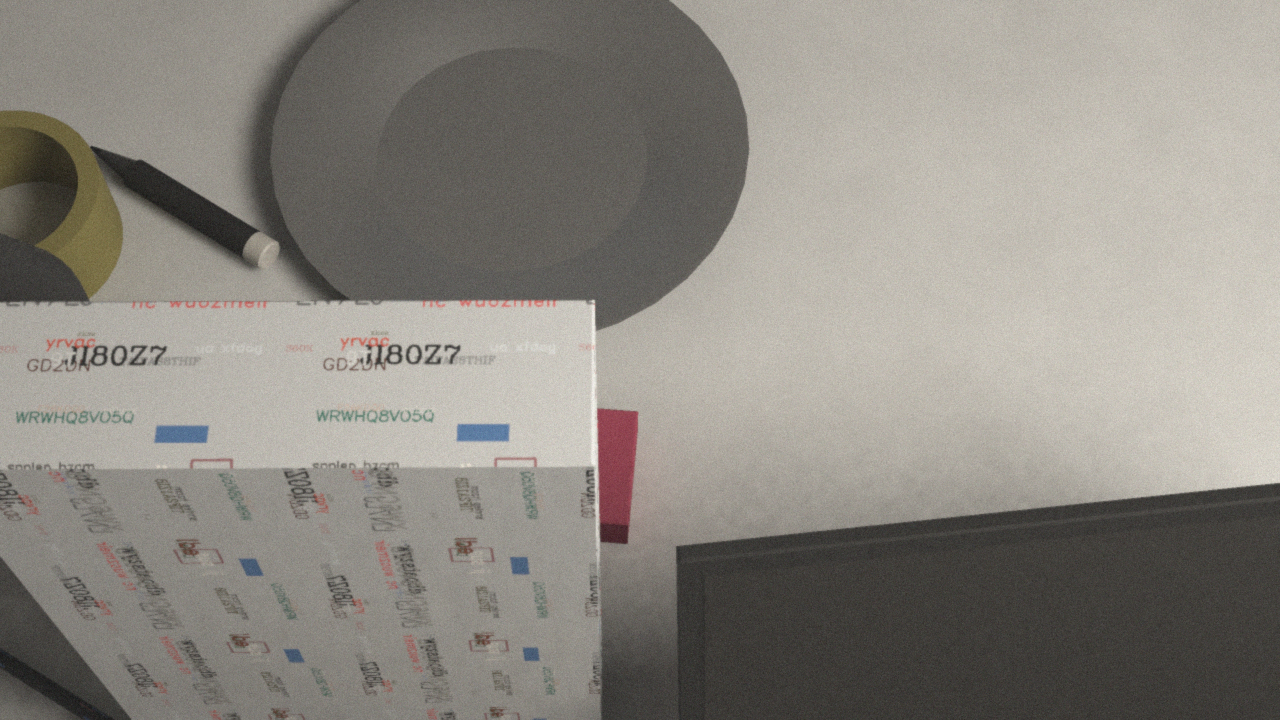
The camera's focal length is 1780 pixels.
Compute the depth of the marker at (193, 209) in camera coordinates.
888 millimetres
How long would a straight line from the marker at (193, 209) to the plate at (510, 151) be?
163 millimetres
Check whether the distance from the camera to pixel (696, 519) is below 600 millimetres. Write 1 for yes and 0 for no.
0
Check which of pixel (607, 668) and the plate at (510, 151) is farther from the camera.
The plate at (510, 151)
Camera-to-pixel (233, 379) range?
513 millimetres
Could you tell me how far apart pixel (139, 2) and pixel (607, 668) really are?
457 millimetres
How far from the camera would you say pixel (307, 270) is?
890 millimetres
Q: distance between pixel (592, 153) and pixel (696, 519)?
210 millimetres
